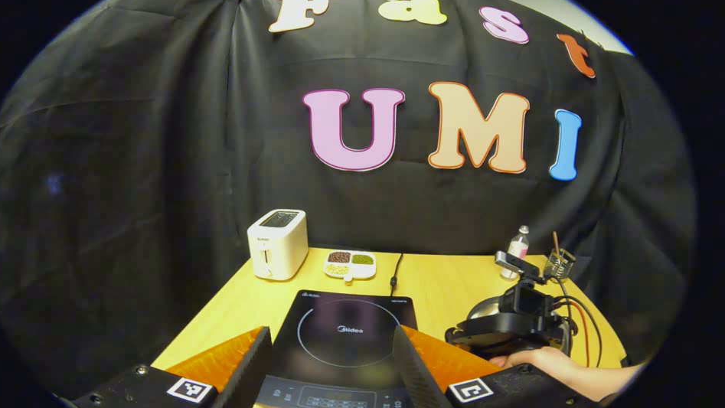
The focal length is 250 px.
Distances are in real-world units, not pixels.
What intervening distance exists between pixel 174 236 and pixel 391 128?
0.73m

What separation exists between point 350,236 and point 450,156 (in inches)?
17.02

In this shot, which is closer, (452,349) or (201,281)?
(452,349)

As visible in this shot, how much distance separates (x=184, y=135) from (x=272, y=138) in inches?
11.29

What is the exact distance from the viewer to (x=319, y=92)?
0.67 m

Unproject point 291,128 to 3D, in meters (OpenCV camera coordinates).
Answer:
(-0.217, -0.275, 0.714)

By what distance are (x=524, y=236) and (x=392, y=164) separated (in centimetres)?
46.1

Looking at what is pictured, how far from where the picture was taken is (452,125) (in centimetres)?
64.6

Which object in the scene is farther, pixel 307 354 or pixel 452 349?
pixel 307 354

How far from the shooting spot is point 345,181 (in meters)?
0.75

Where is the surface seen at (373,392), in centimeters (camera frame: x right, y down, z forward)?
(2.9, 31.9, 26.5)

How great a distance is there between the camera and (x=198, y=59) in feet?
1.74

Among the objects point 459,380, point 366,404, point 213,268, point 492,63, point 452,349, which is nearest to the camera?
point 459,380

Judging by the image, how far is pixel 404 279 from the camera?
657 mm

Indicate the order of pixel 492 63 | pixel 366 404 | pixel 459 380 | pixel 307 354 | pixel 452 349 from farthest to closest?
pixel 492 63 > pixel 307 354 > pixel 366 404 > pixel 452 349 > pixel 459 380

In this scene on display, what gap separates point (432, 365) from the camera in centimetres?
8.8

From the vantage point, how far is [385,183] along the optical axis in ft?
2.42

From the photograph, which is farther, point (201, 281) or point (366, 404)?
point (201, 281)

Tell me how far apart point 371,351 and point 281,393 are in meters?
0.18

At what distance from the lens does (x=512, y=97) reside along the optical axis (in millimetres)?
595

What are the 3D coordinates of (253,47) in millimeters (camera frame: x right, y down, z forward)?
(-350, -639, 625)

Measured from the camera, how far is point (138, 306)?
382 millimetres

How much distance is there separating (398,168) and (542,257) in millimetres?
700
